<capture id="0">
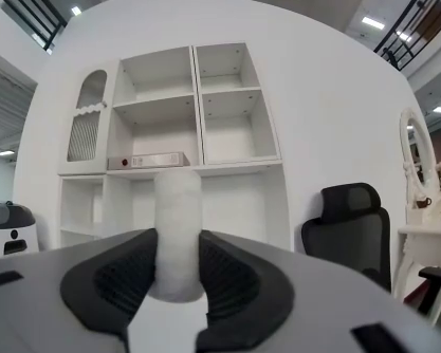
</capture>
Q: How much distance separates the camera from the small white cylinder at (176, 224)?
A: Roughly 10.4 centimeters.
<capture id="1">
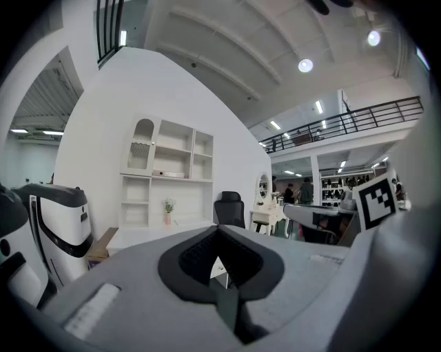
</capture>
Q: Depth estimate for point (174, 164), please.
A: Roughly 128.3 centimeters.
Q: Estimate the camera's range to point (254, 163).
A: Roughly 226.7 centimeters.
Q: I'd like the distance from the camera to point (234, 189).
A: Roughly 181.9 centimeters.
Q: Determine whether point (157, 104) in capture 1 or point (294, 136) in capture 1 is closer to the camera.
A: Point (157, 104) in capture 1.
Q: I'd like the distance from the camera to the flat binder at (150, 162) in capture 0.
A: Roughly 56.5 centimeters.
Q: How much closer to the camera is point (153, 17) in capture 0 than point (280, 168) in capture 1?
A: 445.0 centimeters.
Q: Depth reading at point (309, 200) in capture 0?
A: Roughly 83.3 centimeters.
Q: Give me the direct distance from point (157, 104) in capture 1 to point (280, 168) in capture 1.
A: Roughly 610.4 centimeters.
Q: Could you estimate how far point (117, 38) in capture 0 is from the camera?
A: Roughly 91.7 centimeters.
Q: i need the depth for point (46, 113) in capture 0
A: Roughly 79.7 centimeters.
